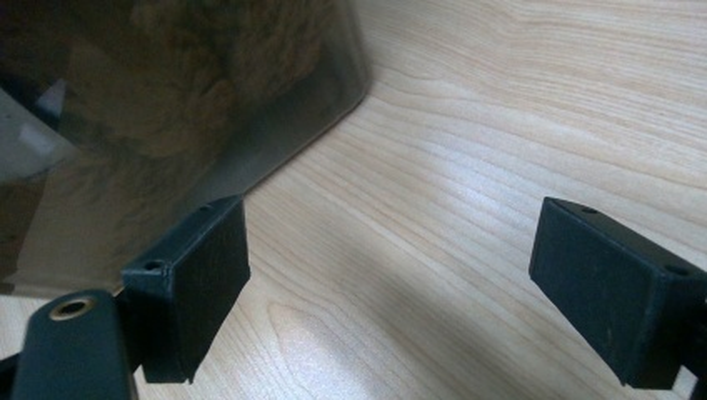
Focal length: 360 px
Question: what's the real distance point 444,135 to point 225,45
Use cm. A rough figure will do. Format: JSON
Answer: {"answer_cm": 10}

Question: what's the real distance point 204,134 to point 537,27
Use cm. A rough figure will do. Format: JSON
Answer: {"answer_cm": 16}

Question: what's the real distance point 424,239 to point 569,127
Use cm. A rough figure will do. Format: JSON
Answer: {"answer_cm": 7}

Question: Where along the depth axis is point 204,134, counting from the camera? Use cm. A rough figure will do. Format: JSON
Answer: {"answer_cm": 15}

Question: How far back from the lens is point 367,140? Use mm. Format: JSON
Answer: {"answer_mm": 176}

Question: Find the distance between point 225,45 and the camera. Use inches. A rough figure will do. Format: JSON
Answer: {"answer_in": 5}

